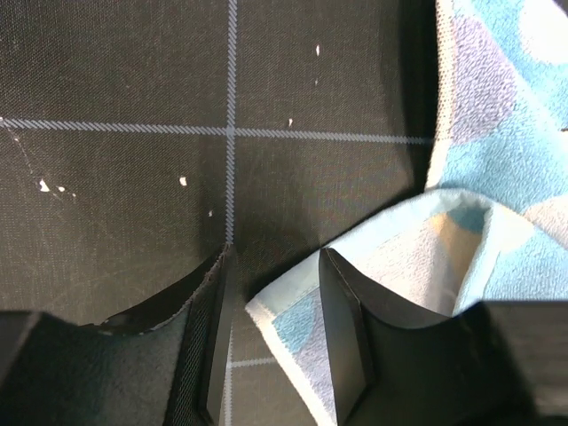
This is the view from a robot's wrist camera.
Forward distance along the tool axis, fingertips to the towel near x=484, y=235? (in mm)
about 10 mm
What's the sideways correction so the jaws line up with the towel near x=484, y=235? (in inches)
3.7 in right
